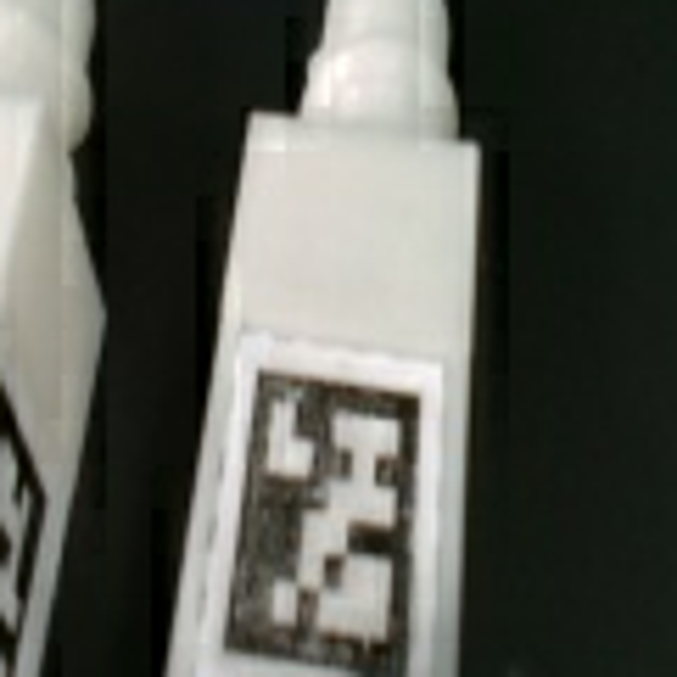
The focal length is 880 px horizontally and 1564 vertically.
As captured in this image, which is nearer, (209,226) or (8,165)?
(8,165)

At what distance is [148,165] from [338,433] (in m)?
0.068

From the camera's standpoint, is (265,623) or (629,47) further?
(629,47)

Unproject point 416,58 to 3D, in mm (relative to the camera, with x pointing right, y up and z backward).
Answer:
(10, 19, -107)

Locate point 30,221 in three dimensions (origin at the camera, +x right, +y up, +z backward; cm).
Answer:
(-4.0, 0.9, -11.8)

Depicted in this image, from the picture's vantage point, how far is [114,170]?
158 millimetres

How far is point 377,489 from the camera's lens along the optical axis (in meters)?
0.101

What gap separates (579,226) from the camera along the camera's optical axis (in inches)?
5.92

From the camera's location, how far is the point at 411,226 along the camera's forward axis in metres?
0.114

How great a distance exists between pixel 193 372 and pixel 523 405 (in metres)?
0.053

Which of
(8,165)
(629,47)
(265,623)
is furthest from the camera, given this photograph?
(629,47)

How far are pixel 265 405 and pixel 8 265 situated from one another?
35mm

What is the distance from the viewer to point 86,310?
0.138 meters

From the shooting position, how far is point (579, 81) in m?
0.161

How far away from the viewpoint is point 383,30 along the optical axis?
0.108m

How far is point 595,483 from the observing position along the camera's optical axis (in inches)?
5.32

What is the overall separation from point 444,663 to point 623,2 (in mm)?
100

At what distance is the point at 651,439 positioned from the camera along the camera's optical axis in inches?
5.39

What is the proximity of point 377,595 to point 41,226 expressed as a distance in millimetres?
55

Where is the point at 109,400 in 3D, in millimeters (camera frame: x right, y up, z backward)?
(-36, -5, -143)

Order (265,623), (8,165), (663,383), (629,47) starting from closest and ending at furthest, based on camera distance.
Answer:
(265,623) < (8,165) < (663,383) < (629,47)
